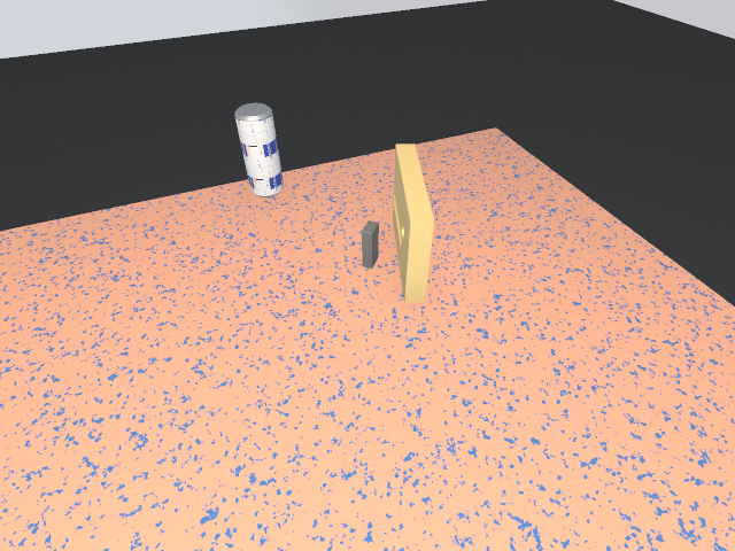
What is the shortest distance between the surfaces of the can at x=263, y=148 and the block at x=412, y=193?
approx. 19 cm
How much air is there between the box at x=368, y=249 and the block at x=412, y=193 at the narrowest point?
approx. 3 cm
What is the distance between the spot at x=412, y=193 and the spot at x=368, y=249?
approx. 10 cm
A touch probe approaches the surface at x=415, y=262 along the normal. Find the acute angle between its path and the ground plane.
approx. 0 degrees
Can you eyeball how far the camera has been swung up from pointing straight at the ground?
approx. 46 degrees
